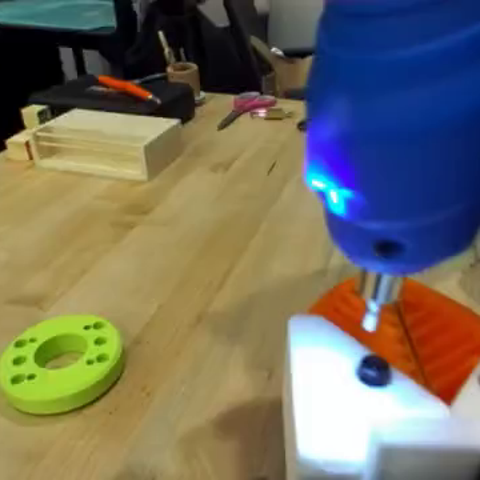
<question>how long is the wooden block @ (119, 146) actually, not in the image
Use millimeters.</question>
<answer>206 millimeters.</answer>
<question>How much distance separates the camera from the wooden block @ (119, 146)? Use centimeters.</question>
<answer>The camera is 65.3 centimeters from the wooden block @ (119, 146).</answer>
